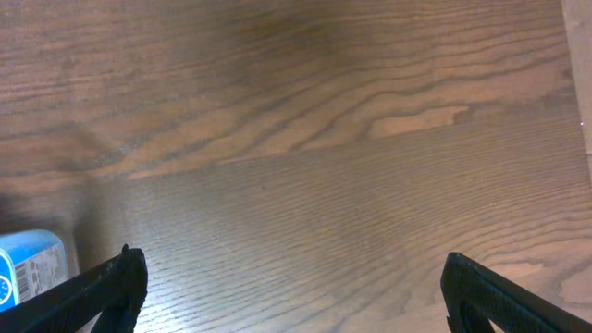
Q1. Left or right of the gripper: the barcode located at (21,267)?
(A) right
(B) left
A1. B

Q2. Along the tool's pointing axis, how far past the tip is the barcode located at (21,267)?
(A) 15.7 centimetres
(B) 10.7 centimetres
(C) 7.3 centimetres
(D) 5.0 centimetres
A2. C

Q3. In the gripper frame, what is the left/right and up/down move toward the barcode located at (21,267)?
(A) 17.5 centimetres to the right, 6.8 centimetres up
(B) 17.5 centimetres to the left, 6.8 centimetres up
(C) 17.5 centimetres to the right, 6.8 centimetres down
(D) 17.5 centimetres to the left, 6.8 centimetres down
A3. D

